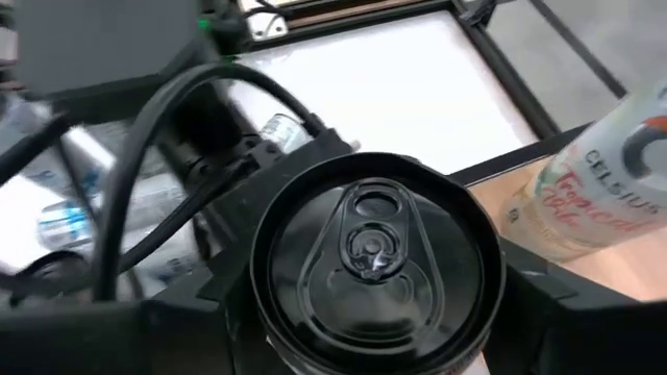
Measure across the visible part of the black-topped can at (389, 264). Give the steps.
Real size ~ 5.9 cm
Edges: (251, 264), (503, 264)
Apparent size = 503 - 251 = 252 px
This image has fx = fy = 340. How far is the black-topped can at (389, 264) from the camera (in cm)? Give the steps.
Distance = focal length * real size / apparent size = 340 * 5.9 / 252 = 8.0 cm
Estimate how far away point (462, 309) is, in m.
0.072
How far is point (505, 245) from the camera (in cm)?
8.5
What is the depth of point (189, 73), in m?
0.112
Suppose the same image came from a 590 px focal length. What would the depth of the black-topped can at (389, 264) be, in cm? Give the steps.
Distance = focal length * real size / apparent size = 590 * 5.9 / 252 = 13.8 cm
